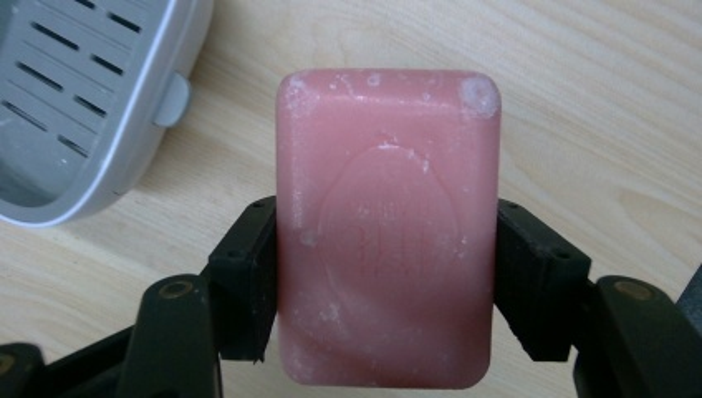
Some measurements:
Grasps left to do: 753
Depth estimate for the pink soap bar at x=386, y=228, please. Roughly is fine. Tell me briefly. -> Around 8 cm.
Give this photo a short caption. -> Gripper holding a pink soap bar
From this vantage point, how far off is the point at x=613, y=106? Roughly is fine. Tell me briefly. -> Somewhere near 17 cm.
Can you estimate how far the point at x=613, y=106 is from the pink soap bar at x=386, y=228? Roughly is fine. Tell me briefly. -> Just about 16 cm.
How much distance separates the camera from the grey soap dish at x=78, y=100? Roughly is fine. Tell me briefly. -> Depth: 13 cm.
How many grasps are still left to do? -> There are 753 grasps left to do.
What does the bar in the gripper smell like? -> Can't tell from a photo.
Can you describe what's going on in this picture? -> A black two-fingered gripper is holding a pink bar of soap above a pale wood-grain surface. Part of a grey slotted dish is visible at the upper left.
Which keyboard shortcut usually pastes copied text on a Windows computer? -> Ctrl+V
